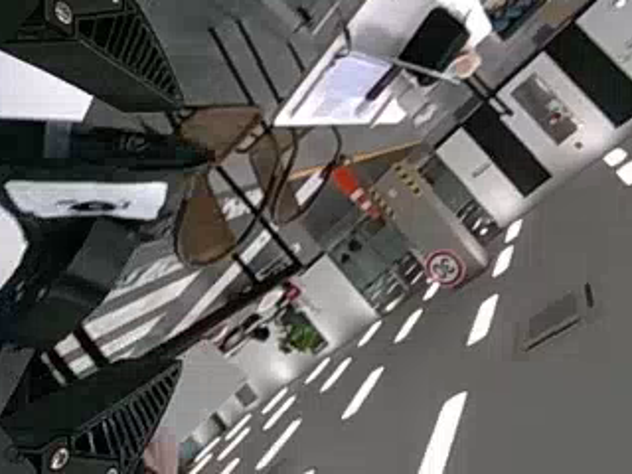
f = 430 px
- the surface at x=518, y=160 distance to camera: 29.8 feet
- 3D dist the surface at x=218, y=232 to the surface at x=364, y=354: 23.5 feet
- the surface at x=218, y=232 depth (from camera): 5.9 feet
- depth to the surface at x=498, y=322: 16.0 feet
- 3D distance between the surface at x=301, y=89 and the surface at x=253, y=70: 4.3 feet
